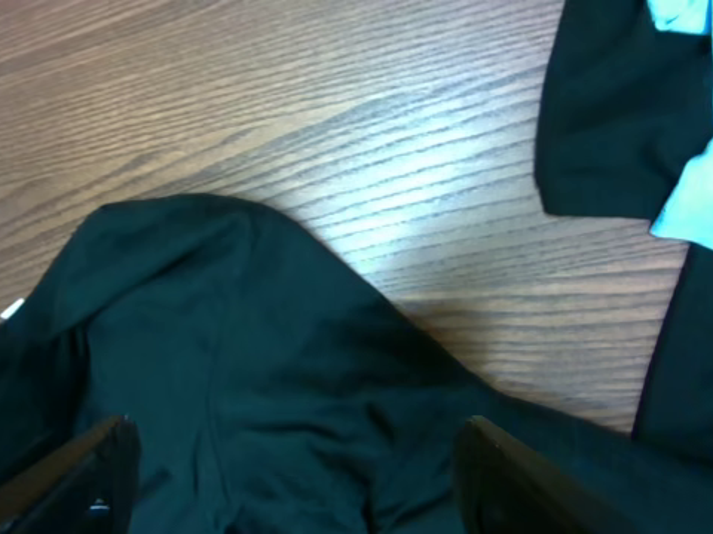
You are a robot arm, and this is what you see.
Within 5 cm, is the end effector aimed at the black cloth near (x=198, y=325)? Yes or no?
No
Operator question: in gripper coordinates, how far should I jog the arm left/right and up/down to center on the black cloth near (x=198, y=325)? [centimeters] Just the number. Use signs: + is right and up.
[-6.7, -10.4]
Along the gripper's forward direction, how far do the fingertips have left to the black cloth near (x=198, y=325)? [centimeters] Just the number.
21.2
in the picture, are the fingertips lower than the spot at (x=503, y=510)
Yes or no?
No
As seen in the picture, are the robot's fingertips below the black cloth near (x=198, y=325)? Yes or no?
Yes
